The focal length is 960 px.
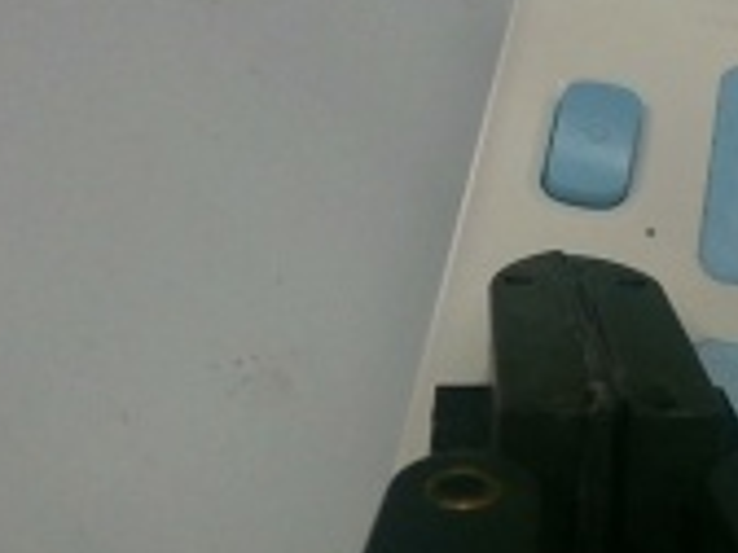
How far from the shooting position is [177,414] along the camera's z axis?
148 mm

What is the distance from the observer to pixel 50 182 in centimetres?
17.1

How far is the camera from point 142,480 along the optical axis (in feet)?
0.474

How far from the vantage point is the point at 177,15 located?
0.185m

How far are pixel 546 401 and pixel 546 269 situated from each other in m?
0.025

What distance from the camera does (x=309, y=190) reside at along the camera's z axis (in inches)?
6.43

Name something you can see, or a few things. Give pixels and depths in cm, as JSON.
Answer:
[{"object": "blue switch", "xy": [595, 142], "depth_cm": 12.4}]

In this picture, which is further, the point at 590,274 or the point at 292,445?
the point at 292,445

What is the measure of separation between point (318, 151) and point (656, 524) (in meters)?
0.107

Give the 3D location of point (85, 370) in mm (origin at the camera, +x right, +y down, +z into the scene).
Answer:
(-43, 15, 154)

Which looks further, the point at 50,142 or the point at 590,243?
the point at 50,142

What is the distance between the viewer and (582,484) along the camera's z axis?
0.074m

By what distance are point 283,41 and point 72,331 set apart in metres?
0.064

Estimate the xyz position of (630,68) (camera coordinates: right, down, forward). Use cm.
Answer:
(3.7, -2.9, 13.0)

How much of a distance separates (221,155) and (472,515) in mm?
114

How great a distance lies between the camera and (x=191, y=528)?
14.0cm

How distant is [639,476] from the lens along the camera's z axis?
0.072 metres

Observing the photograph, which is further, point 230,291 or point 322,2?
point 322,2
